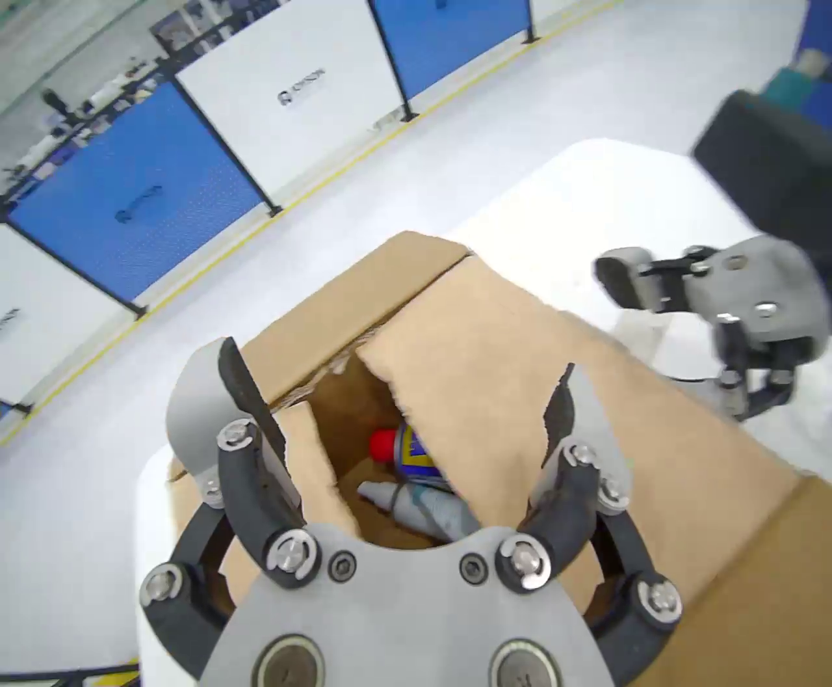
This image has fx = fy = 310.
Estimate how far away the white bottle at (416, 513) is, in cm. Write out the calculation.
Actual span ≈ 3.7 cm
Edge pixels: (411, 528), (426, 487)
Span in pixels = √((426 − 411)² + (528 − 487)²) = 44 px
Depth = focal length × actual span ÷ span in pixels = 310 × 3.7 ÷ 44 = 26.1 cm
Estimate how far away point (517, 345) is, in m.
0.20
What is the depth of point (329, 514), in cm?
18.2
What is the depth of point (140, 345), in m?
2.21
